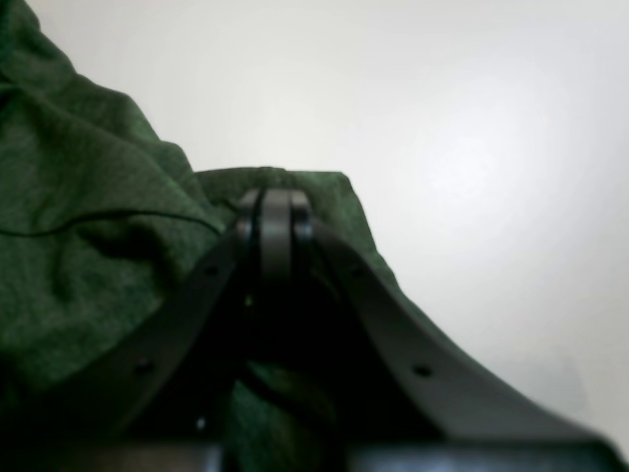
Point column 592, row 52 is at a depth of 19 centimeters.
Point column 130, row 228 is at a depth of 11 centimeters.
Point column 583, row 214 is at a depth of 16 centimeters.
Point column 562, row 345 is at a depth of 14 centimeters.
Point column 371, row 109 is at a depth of 17 centimeters.
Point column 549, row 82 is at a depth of 19 centimeters.
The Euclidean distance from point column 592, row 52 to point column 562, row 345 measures 15 centimeters.
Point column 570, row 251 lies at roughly 15 centimeters from the camera.
